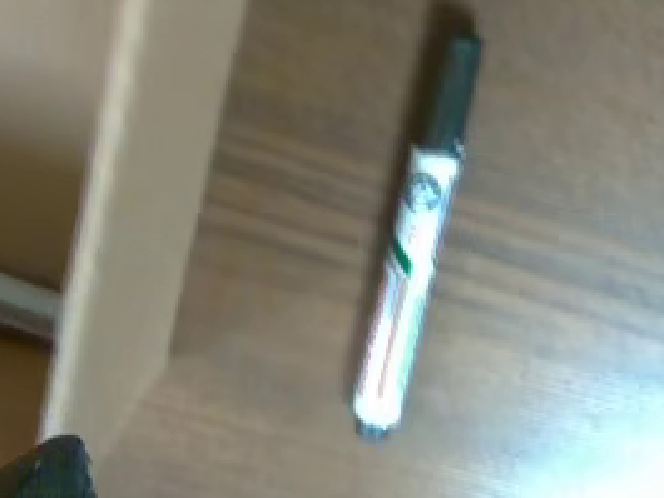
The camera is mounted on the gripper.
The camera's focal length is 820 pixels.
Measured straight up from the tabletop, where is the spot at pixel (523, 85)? 0 millimetres
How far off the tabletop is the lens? 263 millimetres
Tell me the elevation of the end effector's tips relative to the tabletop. 178 millimetres
